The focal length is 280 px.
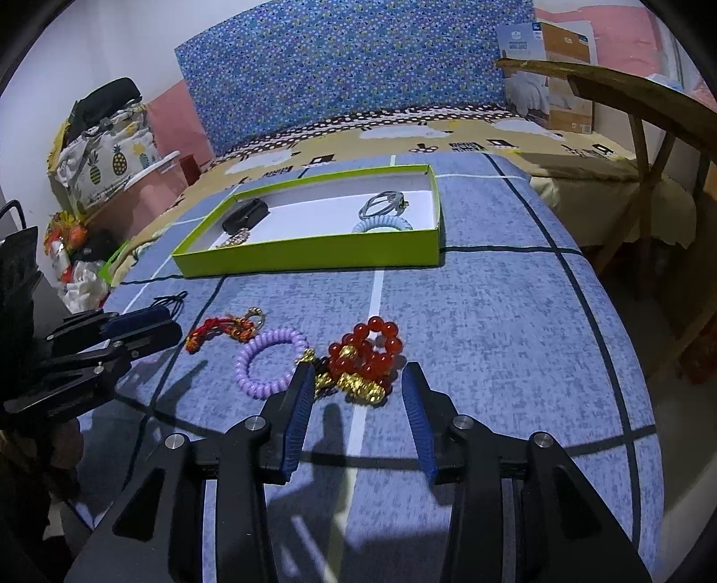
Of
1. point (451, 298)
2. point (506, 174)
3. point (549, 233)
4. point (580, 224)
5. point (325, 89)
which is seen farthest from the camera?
point (325, 89)

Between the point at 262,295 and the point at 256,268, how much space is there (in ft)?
0.114

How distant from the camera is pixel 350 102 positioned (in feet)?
3.749

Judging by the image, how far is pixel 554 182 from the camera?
0.439 m

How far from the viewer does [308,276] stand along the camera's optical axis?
22.6 centimetres

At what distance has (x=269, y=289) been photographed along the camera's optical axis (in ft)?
0.740

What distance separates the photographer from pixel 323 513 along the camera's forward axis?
10.0cm

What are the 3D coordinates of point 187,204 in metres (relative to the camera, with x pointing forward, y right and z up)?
(0.729, -0.542, 0.310)

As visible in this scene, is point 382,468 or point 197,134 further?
point 197,134

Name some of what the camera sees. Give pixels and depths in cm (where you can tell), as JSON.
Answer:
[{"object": "pink bin", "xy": [132, 201], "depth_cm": 81.6}, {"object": "green box", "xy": [313, 255], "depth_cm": 21.9}, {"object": "red bead bracelet", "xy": [365, 358]}, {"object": "red cord charm", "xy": [223, 329]}, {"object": "purple coil tie", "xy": [266, 363]}]

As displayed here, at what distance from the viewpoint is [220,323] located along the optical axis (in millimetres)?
199

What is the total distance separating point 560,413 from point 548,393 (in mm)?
14

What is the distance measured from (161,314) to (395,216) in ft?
0.720

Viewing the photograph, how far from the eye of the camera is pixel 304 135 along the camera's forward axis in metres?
1.097

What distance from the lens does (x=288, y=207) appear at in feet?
1.125

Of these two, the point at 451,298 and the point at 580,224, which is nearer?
the point at 451,298

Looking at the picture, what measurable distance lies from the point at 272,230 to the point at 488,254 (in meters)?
0.232

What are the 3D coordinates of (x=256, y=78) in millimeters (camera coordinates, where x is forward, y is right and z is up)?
(1019, -523, 1164)
